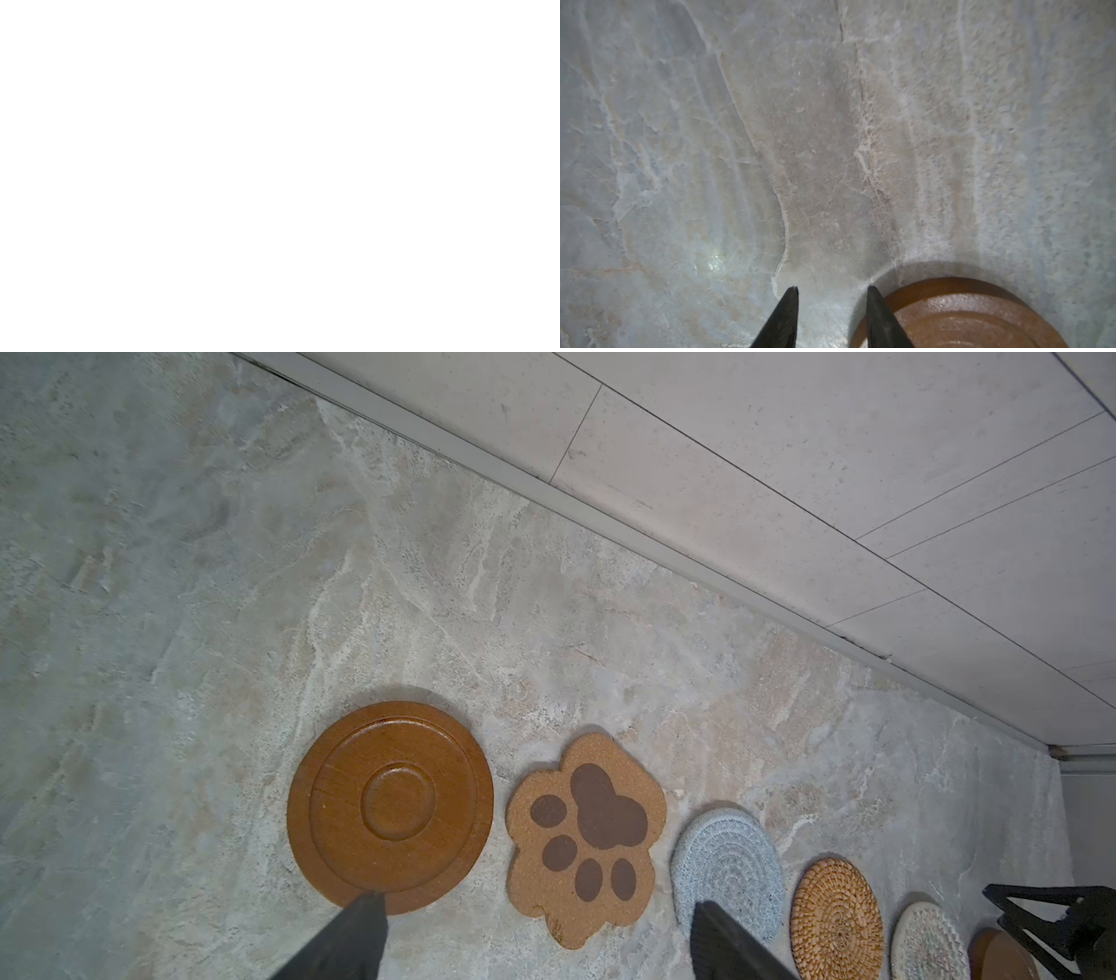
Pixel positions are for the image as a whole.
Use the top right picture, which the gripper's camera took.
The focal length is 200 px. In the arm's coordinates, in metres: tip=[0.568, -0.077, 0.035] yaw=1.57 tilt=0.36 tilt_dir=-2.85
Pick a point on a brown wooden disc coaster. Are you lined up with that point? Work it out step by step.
Brown wooden disc coaster: at (950, 312)
Where the gripper would land: (832, 282)
Offset right in the image ~ 0.057 m
Offset up in the image ~ -0.005 m
Image right, in the arm's axes = (cos(yaw), sin(yaw)) = (cos(1.57), sin(1.57)) = (0.001, 1.000)
Image up, in the arm's axes = (-sin(yaw), cos(yaw)) = (-1.000, 0.001)
Move = offset right * image right + offset up * image up = 0.057 * (0.001, 1.000) + (-0.005) * (-1.000, 0.001) = (0.005, 0.057) m
Goal = tip + move = (0.568, -0.077) + (0.005, 0.057) = (0.573, -0.020) m
Length of the move = sqrt(0.005**2 + 0.057**2) = 0.057 m
Lined up (within 0.02 m)? 0.057 >= 0.02, so no
